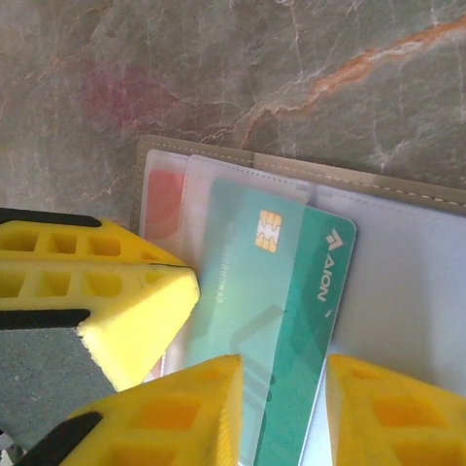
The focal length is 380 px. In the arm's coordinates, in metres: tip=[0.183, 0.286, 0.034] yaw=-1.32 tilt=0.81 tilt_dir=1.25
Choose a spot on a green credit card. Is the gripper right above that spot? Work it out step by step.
Green credit card: pixel (277, 252)
Going straight down, the gripper lands at: (314, 358)
Error right in the picture ≈ -0.014 m
Error up in the picture ≈ 0.027 m
Picture right, in the arm's axes = (cos(yaw), sin(yaw)) = (cos(-1.32), sin(-1.32)) = (0.248, -0.969)
Picture up, in the arm's axes = (-sin(yaw), cos(yaw)) = (0.969, 0.248)
Move = error right * picture right + error up * picture up = -0.014 * (0.248, -0.969) + 0.027 * (0.969, 0.248) = (0.023, 0.020) m
Goal = tip + move = (0.183, 0.286) + (0.023, 0.020) = (0.206, 0.306) m
Length of the move = sqrt(0.023^2 + 0.020^2) = 0.030 m
Lined up (within 0.02 m)? 0.030 >= 0.02, so no
